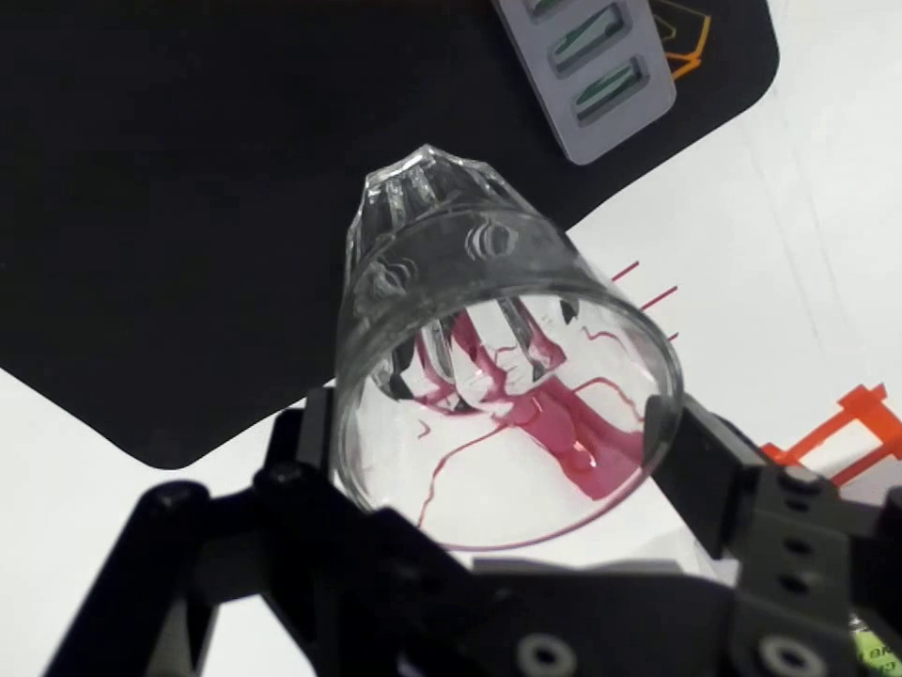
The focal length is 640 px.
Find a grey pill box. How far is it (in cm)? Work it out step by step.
Pixel: (585, 40)
Opposite edges: (532, 86), (657, 30)
Span in the image = √((657 - 532)² + (86 - 30)²) = 137 px
True span ≈ 5.2 cm
Depth = focal length × true span / span in the image = 640 × 5.2 / 137 = 24.3 cm
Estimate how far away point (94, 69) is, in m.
0.241
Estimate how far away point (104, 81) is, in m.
0.244
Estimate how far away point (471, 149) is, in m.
0.279
